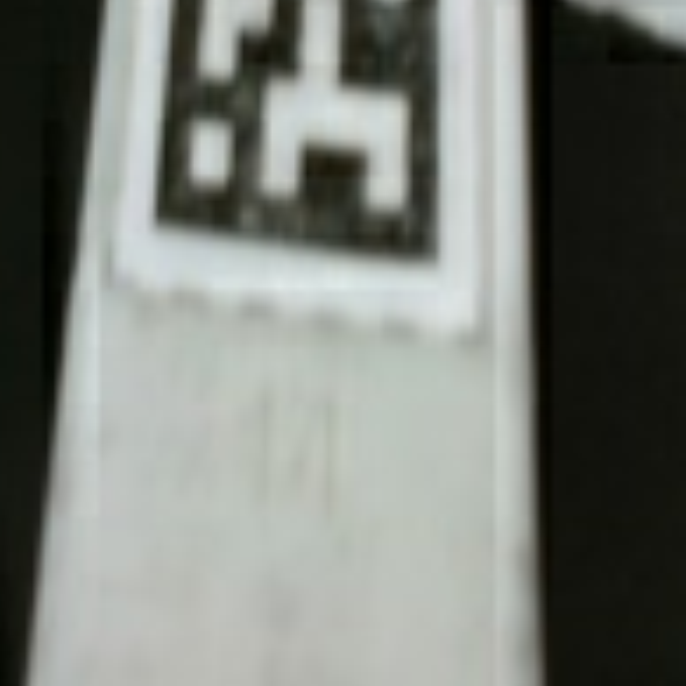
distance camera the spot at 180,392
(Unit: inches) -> around 3 in
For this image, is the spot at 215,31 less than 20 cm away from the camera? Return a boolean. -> true
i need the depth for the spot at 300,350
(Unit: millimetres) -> around 73 mm
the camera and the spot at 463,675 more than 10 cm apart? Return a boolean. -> false
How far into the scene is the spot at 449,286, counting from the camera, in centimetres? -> around 7 cm
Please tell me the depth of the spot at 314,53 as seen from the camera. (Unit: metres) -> around 0.08 m
